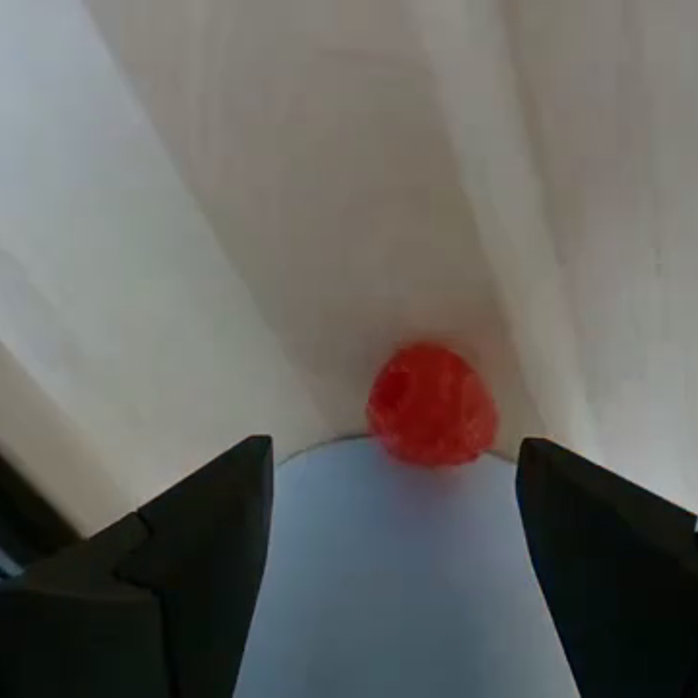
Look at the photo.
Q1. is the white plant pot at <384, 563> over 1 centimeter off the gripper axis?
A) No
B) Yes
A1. B) Yes

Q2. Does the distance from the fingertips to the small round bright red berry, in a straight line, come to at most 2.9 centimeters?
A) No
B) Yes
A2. B) Yes

